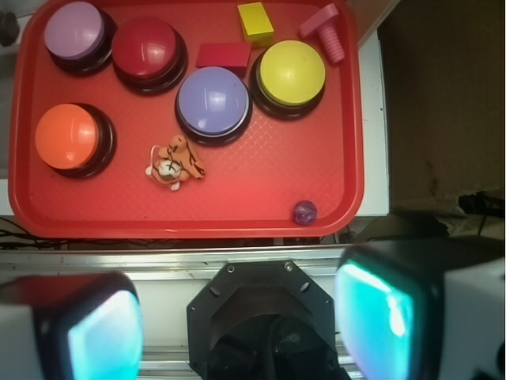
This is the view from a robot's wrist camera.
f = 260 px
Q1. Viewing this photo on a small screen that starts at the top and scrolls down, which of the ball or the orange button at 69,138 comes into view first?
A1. the orange button

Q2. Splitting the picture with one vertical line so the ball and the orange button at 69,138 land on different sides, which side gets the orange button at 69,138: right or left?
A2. left

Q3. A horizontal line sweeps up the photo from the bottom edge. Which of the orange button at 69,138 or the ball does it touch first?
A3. the ball

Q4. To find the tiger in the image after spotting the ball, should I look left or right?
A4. left

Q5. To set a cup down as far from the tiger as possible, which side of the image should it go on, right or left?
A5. right

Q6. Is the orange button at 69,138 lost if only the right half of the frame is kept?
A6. yes

